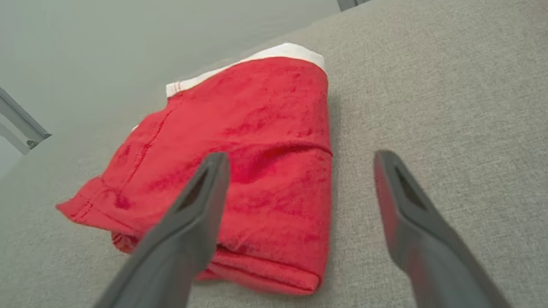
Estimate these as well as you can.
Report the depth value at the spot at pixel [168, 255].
Maybe 76 millimetres.
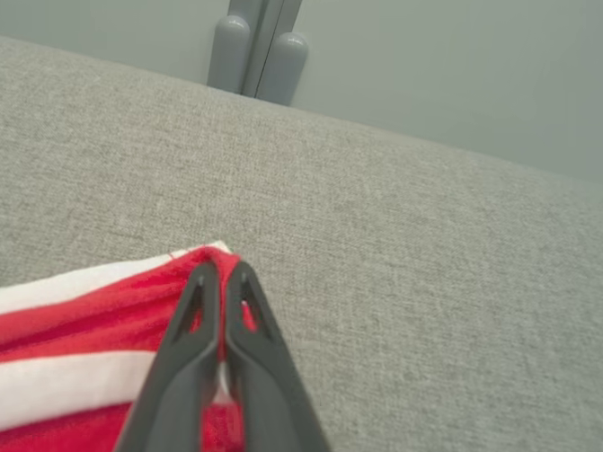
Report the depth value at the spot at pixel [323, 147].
Maybe 197 millimetres.
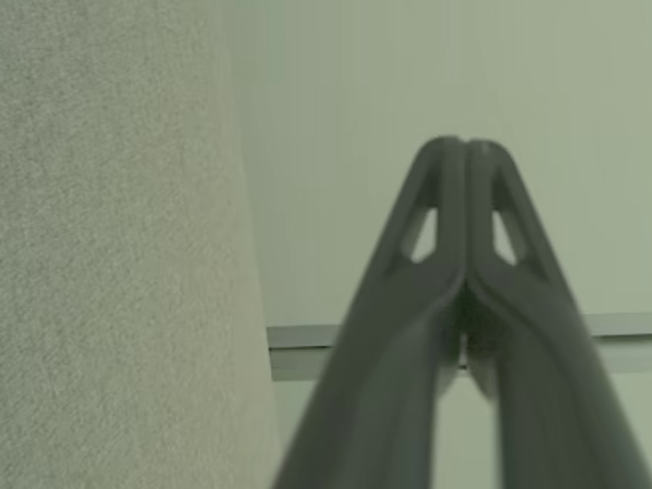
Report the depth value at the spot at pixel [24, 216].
Maybe 297 millimetres.
